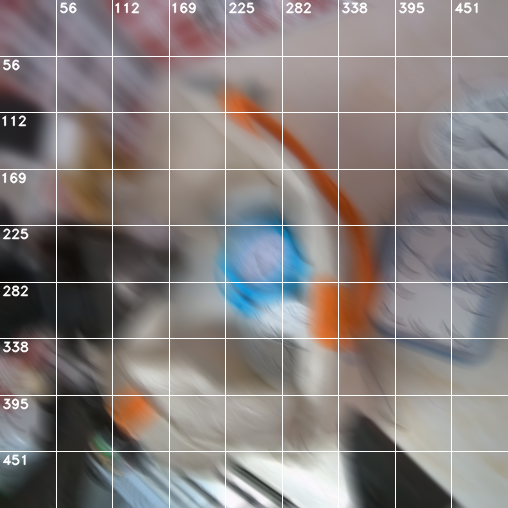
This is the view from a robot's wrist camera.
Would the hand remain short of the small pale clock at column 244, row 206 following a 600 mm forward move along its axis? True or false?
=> false
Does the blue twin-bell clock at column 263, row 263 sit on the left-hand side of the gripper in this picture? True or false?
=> false
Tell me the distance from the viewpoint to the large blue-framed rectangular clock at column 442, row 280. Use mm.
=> Roughly 316 mm.
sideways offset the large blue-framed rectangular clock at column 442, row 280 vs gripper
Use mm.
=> Maybe 238 mm right.
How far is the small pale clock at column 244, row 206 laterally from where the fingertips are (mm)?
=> Around 41 mm right.
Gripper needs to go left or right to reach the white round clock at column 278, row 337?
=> From what I can see, right.
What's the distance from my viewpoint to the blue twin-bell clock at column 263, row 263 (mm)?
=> Looks like 433 mm.
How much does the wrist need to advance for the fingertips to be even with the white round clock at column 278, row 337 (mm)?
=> Approximately 240 mm.
